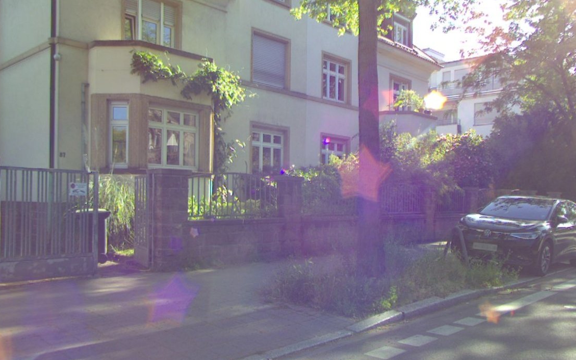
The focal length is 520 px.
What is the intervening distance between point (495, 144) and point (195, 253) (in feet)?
79.1

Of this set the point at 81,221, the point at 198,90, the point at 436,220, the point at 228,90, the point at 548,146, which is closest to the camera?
the point at 81,221

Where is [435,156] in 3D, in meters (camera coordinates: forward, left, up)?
(21.96, -5.96, 0.92)

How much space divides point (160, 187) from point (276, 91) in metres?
10.5

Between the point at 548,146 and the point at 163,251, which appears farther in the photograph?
the point at 548,146

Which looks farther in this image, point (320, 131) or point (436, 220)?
point (320, 131)

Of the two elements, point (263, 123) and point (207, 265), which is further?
point (263, 123)

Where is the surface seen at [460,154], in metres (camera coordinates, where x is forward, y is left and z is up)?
(25.23, -7.95, 1.12)

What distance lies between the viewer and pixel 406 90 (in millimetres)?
26358

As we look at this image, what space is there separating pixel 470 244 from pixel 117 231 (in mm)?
7364

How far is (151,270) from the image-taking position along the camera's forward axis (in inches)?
345

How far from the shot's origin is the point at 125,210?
11.9 metres

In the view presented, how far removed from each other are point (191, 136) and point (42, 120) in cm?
454

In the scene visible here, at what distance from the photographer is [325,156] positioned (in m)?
21.5

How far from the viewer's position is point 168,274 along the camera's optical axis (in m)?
8.54

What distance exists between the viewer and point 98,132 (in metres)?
12.6

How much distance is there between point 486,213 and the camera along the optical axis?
40.2 ft

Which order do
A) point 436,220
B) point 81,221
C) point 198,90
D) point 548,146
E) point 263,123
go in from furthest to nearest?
point 548,146 → point 263,123 → point 436,220 → point 198,90 → point 81,221

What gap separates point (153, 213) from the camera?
361 inches

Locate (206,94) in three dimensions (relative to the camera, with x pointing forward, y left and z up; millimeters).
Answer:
(14765, 2357, 2364)

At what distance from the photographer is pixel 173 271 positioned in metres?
8.80

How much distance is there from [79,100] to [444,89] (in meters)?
35.9

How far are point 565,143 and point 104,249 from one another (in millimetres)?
24940
